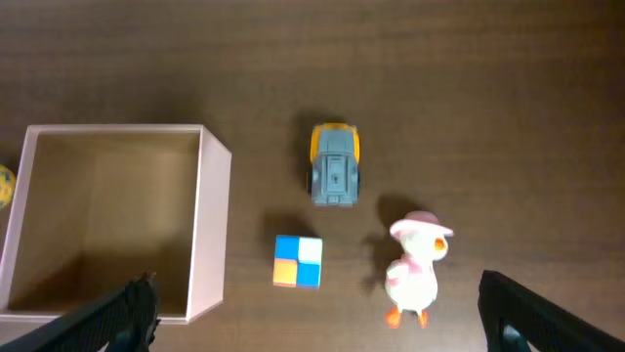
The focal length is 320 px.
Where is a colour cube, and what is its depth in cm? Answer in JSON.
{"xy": [298, 249], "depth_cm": 34.4}
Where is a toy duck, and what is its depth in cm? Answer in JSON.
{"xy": [411, 285], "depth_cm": 33.5}
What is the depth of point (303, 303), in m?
0.379
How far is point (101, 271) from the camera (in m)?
0.393
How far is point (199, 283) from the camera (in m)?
0.306
